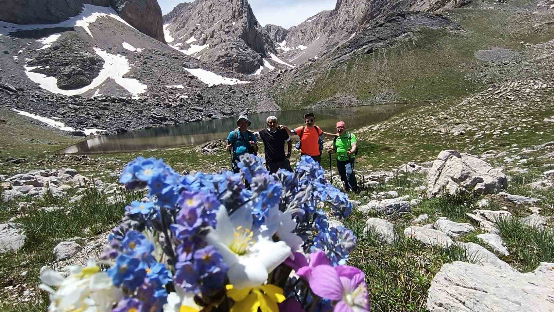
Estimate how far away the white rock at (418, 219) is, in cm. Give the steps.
Edge pixels: (411, 223), (428, 215)
Physical size: about 38.1 cm
Size in the image = sqrt((428 - 411)^2 + (223 - 215)^2) = 19 px
Focal length: about 270 px
Depth = focal length * physical size / size in the image = 270 * 38.1 / 19 = 541.4 cm
